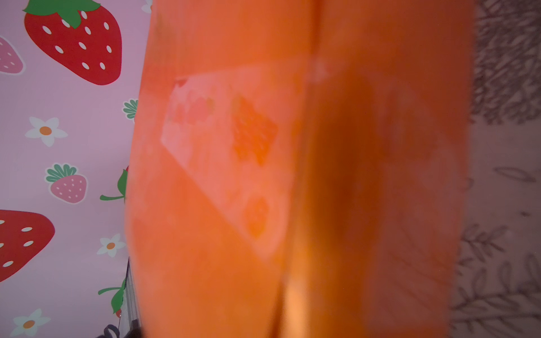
From the camera's viewpoint, the farther of the point at [44, 74] and the point at [240, 290] is the point at [44, 74].
From the viewpoint of this photo, the point at [459, 149] is 2.6 inches away.
The point at [467, 263] is at a depth of 2.4 inches.
The distance between the lens and the point at [137, 66] is 20.8 inches.
The point at [302, 298] lies at roughly 3.4 inches from the camera.
The camera sees the point at [230, 309] at a depth of 4.5 inches.
